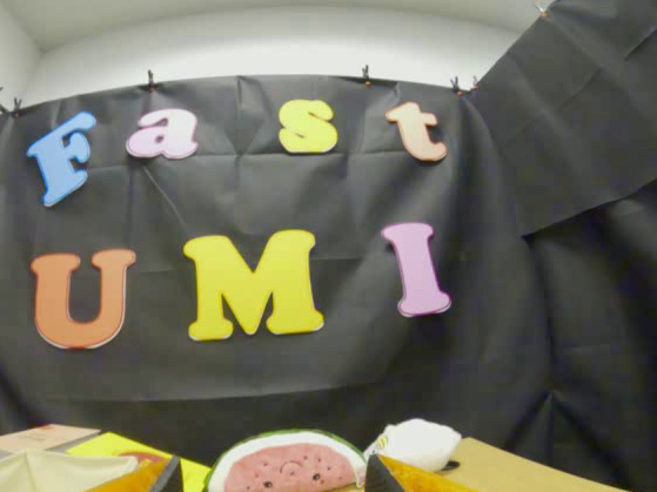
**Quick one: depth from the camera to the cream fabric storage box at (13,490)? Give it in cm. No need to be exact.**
Somewhere near 26 cm.

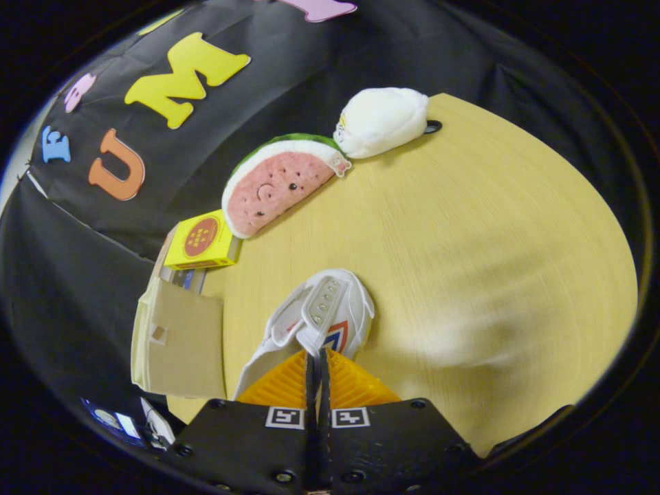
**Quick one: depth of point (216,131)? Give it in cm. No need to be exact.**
Somewhere near 52 cm.

